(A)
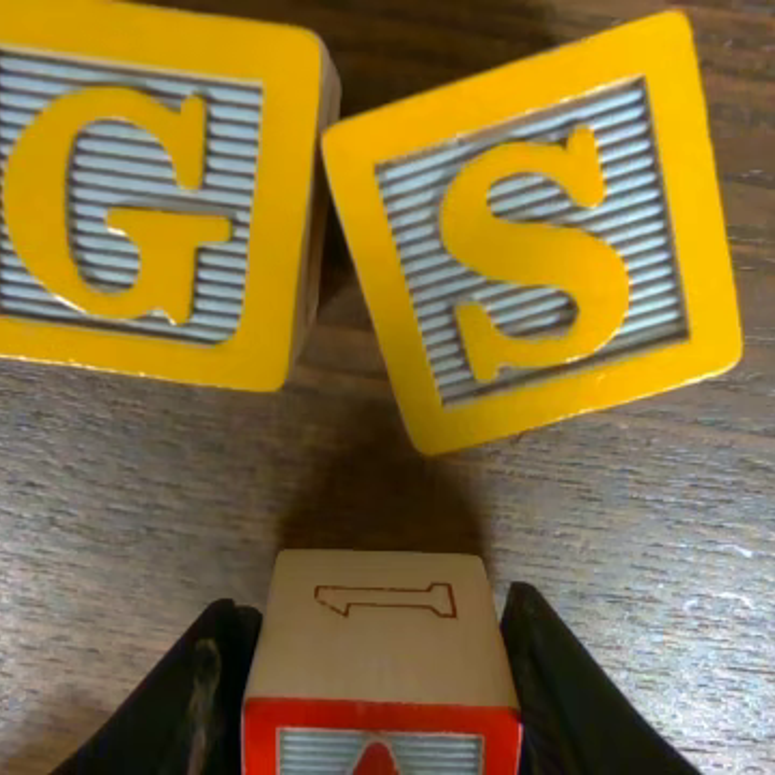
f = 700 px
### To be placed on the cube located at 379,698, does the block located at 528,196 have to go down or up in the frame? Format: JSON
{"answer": "down"}

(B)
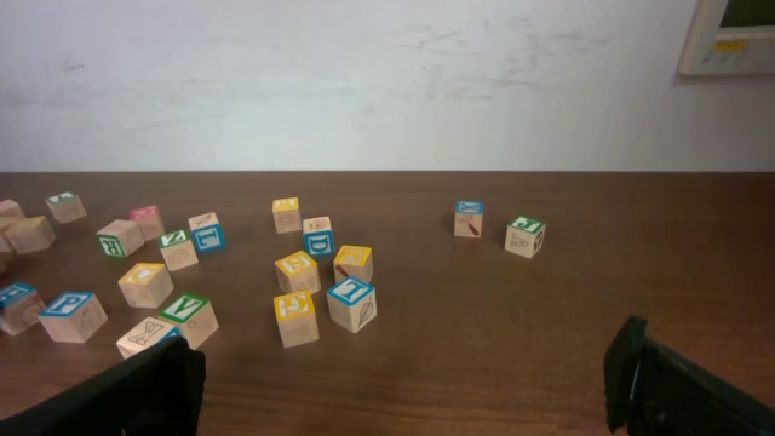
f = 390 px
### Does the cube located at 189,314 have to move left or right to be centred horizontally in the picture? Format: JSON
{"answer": "right"}

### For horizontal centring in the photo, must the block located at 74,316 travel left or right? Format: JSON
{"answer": "right"}

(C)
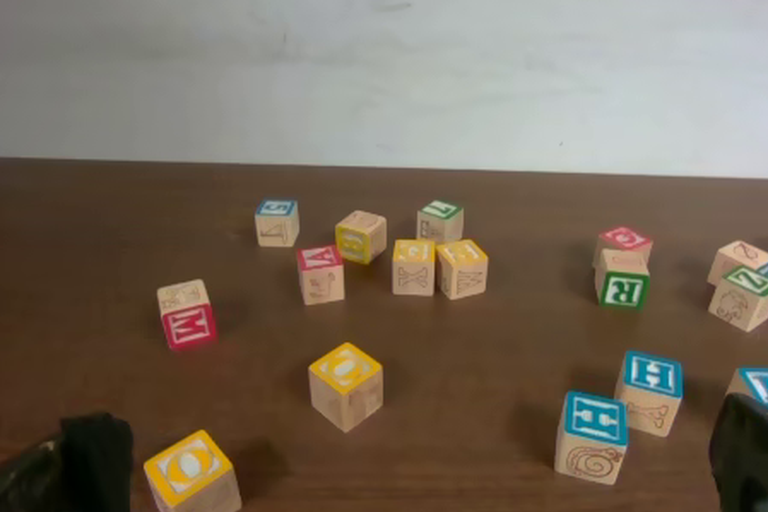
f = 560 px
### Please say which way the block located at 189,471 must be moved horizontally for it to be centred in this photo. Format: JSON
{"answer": "right"}

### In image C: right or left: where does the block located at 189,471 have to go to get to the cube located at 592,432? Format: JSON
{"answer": "right"}

